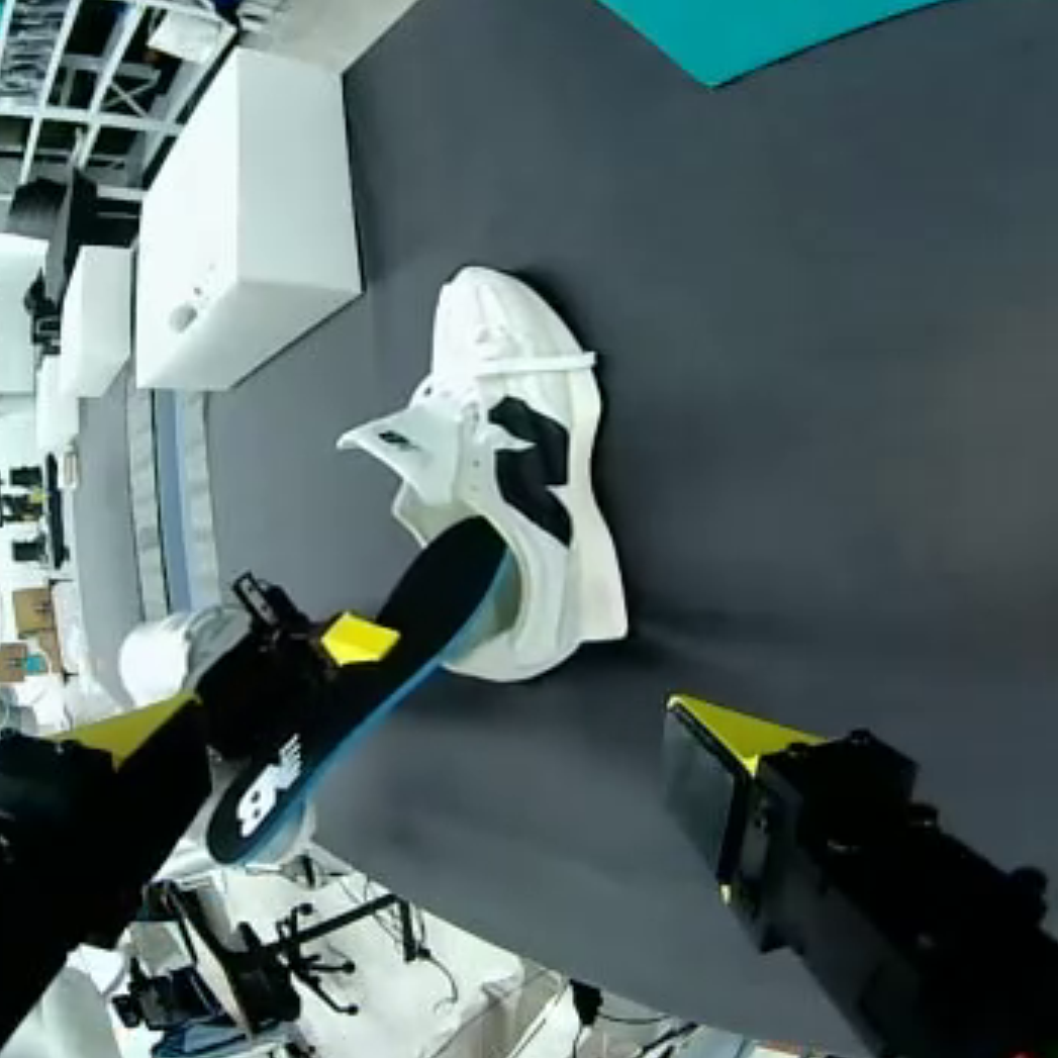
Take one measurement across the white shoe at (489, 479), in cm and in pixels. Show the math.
Physical size ≈ 14.3 cm
Endpoints: (400, 523), (596, 427)
Size in the image = √((596 - 400)² + (523 - 427)²) = 218 px
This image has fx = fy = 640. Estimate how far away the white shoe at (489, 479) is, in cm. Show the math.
Distance from the camera = focal length · physical size / size in the image = 640 · 14.3 / 218 = 42.0 cm
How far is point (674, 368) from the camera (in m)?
0.38
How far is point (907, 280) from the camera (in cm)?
25.6
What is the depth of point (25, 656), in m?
3.61
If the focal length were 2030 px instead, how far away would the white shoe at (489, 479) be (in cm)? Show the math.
Distance from the camera = focal length · physical size / size in the image = 2030 · 14.3 / 218 = 133.2 cm
